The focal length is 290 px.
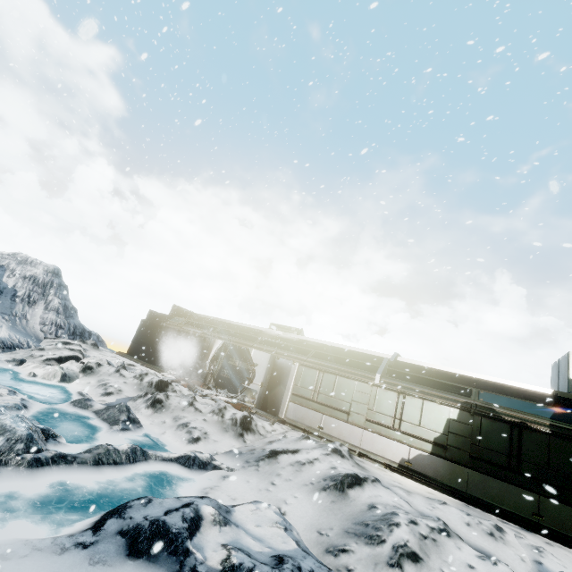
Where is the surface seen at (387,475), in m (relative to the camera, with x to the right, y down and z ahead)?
(3.49, 6.54, 9.84)

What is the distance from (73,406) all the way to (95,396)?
1798mm

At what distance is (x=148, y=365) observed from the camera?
18.7m

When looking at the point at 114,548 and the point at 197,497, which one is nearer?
the point at 114,548

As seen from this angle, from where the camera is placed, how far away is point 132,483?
21.4 ft

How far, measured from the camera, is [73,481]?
19.2 ft

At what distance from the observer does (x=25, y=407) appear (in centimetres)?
835

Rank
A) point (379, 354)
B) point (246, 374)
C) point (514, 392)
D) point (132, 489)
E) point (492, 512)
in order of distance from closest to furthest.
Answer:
point (132, 489)
point (492, 512)
point (514, 392)
point (379, 354)
point (246, 374)

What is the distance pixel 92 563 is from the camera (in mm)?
3889

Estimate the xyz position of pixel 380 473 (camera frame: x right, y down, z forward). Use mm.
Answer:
(3274, 6501, 9930)

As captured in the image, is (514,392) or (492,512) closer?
(492,512)

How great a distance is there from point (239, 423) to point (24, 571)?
775 cm

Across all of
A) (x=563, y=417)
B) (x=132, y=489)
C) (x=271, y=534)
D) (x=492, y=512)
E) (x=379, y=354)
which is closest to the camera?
(x=271, y=534)

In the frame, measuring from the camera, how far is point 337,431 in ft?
39.6

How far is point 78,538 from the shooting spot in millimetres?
4152

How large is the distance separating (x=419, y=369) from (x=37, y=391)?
1632cm

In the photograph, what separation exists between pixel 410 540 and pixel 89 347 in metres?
20.3

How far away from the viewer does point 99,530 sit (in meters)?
4.37

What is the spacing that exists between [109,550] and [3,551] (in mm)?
1260

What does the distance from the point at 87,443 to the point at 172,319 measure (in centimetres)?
1442

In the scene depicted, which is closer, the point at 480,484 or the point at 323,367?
the point at 480,484

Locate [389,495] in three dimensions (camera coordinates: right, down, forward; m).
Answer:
(2.73, 5.55, 7.57)

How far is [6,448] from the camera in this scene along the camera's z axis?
5.65 metres
